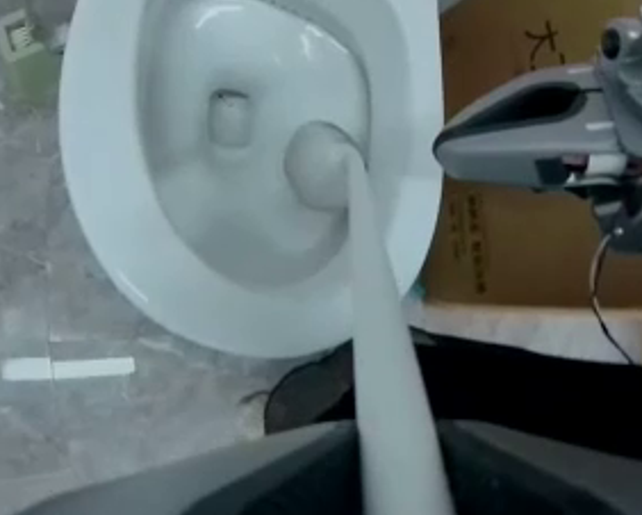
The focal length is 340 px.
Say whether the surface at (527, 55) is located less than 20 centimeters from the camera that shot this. no
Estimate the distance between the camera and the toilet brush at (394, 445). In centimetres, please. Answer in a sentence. The distance from the camera to the toilet brush at (394, 445) is 8.6 centimeters.
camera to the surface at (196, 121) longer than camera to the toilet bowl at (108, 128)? yes
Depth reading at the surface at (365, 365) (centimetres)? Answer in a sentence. In this image, the depth of the surface at (365, 365) is roughly 11.2 centimeters.
